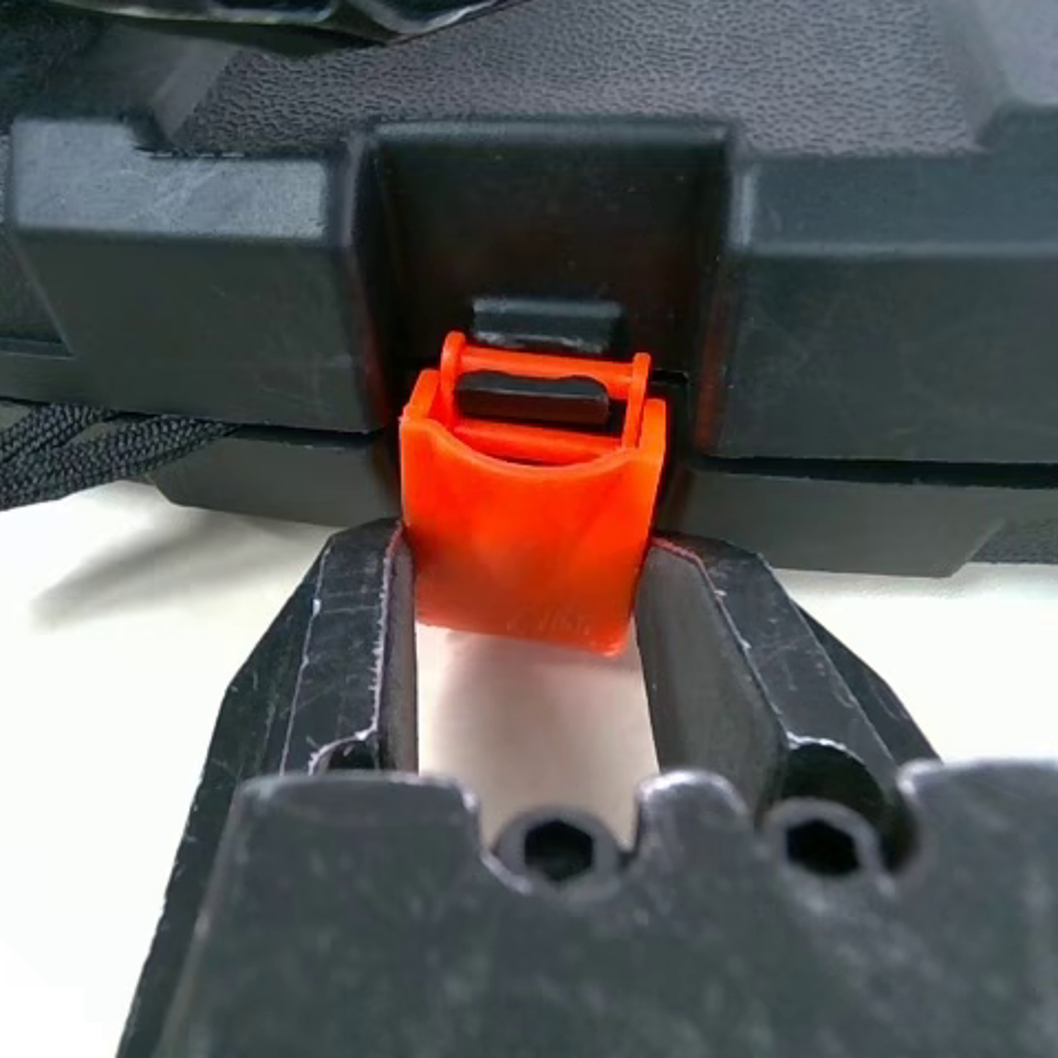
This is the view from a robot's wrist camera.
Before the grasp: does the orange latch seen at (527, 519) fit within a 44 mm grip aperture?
yes
